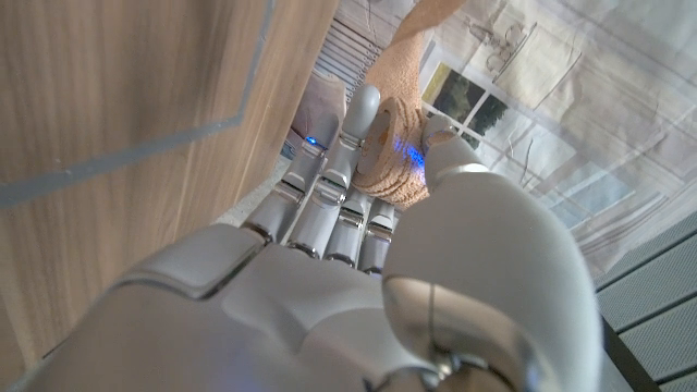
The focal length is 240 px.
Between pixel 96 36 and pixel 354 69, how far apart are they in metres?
0.487

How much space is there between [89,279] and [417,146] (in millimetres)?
368

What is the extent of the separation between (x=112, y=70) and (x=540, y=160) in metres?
0.741

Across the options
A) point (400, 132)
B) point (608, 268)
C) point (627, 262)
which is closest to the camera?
point (400, 132)

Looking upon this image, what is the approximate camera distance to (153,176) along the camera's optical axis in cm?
27.2

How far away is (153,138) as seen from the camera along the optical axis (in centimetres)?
24.5

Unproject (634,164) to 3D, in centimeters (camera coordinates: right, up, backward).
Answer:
(58.6, 7.6, -50.4)

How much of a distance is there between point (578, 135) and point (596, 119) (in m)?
0.037

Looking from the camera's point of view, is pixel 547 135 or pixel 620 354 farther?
pixel 620 354

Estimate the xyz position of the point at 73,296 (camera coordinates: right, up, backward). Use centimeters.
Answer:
(-29.8, -9.1, -25.9)

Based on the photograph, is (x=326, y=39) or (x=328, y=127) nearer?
(x=328, y=127)

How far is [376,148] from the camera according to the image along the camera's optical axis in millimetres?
127

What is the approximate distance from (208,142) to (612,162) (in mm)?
776

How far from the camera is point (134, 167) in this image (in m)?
0.242

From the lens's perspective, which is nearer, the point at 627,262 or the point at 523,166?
the point at 523,166

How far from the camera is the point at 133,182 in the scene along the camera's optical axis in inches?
9.87

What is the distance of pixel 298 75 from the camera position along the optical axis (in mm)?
503

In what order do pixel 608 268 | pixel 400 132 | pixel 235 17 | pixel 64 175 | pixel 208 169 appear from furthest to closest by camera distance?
1. pixel 608 268
2. pixel 208 169
3. pixel 235 17
4. pixel 64 175
5. pixel 400 132

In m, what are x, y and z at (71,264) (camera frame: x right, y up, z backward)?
(-0.272, -0.053, -0.234)

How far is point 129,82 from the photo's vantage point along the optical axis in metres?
0.194

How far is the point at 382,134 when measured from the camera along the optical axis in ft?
0.418

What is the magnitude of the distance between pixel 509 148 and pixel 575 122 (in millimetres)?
125

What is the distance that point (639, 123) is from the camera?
46.9cm
